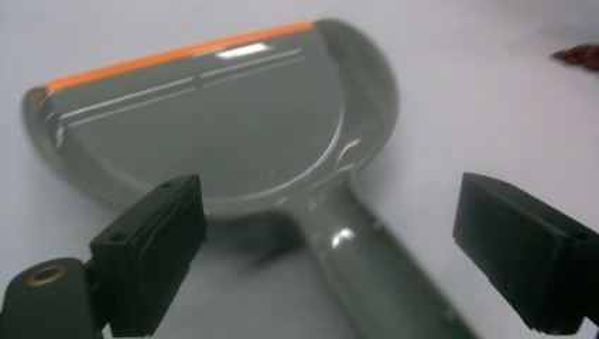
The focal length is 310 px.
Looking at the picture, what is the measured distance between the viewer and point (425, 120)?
0.633 ft

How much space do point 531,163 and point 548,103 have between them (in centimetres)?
6.5

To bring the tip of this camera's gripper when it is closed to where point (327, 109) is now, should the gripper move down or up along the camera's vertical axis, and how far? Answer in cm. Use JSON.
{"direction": "up", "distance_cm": 4.5}

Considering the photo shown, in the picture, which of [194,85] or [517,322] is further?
[194,85]

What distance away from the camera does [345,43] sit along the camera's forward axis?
209mm

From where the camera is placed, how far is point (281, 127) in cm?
17.8

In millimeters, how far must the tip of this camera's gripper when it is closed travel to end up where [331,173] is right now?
49

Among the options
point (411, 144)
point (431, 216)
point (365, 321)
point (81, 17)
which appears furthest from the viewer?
point (81, 17)

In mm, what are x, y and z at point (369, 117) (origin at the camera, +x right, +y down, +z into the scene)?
(42, -31, 185)

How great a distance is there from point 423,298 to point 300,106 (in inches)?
4.85

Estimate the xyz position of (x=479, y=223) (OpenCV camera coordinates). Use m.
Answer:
(0.048, 0.015, 0.082)

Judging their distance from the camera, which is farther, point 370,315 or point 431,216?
point 431,216

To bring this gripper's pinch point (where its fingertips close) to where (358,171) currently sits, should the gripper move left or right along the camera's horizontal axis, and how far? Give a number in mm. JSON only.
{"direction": "right", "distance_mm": 22}

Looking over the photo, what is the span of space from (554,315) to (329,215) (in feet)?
0.302

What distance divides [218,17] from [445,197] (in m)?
0.212

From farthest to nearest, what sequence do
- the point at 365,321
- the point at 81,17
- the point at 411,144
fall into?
the point at 81,17, the point at 411,144, the point at 365,321

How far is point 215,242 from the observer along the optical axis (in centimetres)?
13.6

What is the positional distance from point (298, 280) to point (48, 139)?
5.59 inches

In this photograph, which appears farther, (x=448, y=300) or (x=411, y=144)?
(x=411, y=144)

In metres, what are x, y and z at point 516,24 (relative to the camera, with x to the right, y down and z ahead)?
(0.196, -0.131, 0.275)

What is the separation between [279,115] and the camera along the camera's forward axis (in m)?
0.183

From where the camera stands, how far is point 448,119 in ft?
0.642

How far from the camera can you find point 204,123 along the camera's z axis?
0.569ft

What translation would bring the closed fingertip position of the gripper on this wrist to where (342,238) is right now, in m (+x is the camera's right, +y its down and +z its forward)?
(0.010, 0.024, 0.028)

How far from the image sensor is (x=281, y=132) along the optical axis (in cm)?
17.6

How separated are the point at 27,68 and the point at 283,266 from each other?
0.204 metres

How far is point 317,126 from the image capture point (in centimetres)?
18.1
